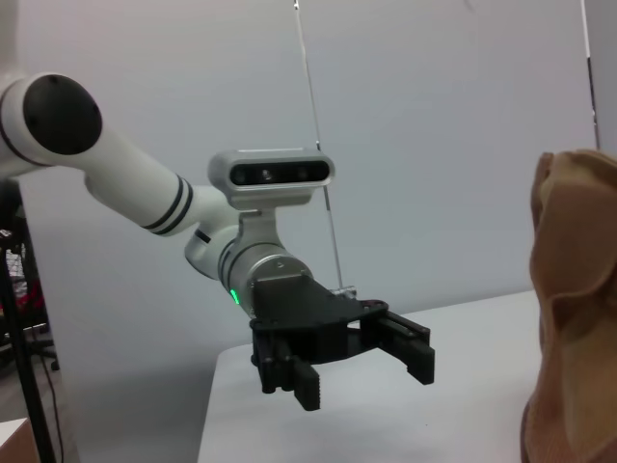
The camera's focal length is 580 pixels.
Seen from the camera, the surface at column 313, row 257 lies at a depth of 0.874 m.
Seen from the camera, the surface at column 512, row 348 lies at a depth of 0.728 m.
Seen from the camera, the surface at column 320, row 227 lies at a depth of 0.868 m.
